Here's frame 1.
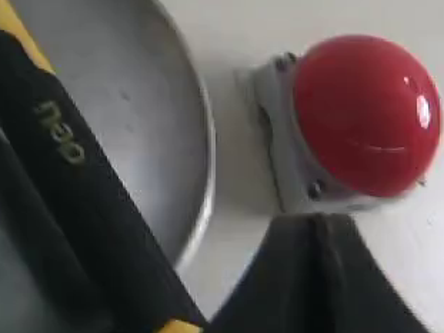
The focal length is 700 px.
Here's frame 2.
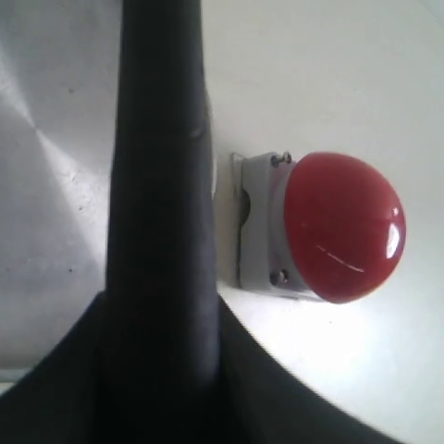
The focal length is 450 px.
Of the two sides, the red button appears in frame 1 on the right.
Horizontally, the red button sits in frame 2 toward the right.
